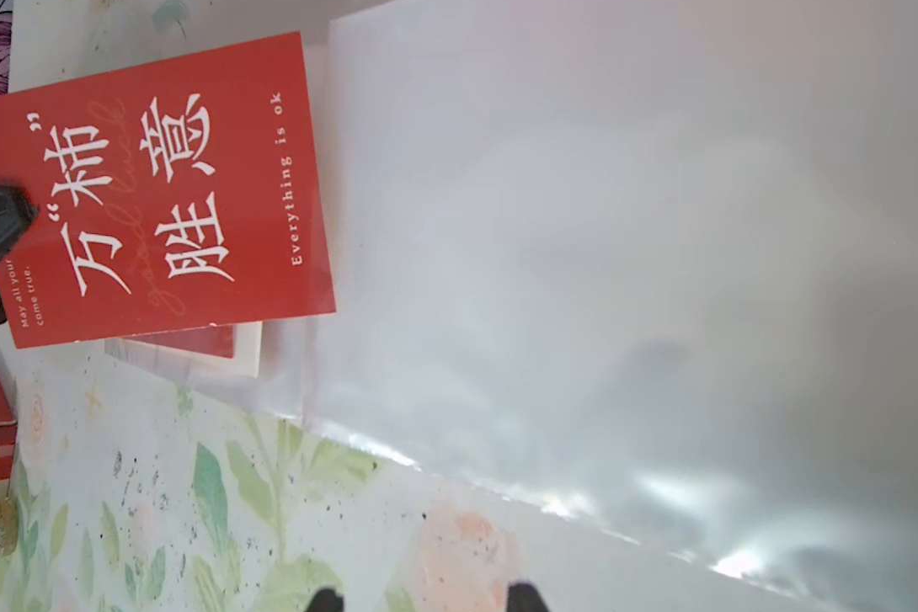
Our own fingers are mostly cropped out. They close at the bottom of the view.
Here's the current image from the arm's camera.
L/R offset from the gripper to the red card at (162, 161) (inches; positive means right): -3.9
the red card at (162, 161) camera distance (inches): 8.4
vertical TCP jog to the red card at (162, 161) in wrist frame (inches; use signs: + is up): 1.3
